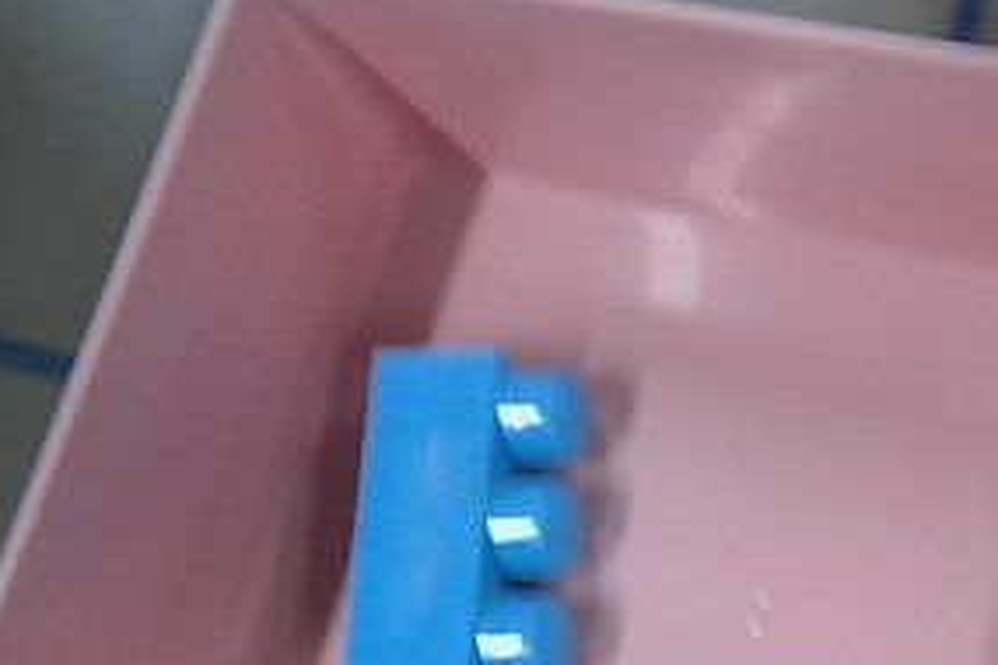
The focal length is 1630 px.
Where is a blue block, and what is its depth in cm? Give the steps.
Location: (470, 523)
Endpoints: (357, 518), (581, 531)
Size in the image = √((581 - 357)² + (531 - 518)²) = 224 px
True size ≈ 6.1 cm
Distance = focal length × true size / size in the image = 1630 × 6.1 / 224 = 44.4 cm
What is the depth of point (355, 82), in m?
0.461
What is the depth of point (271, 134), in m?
0.443
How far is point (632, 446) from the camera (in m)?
0.467
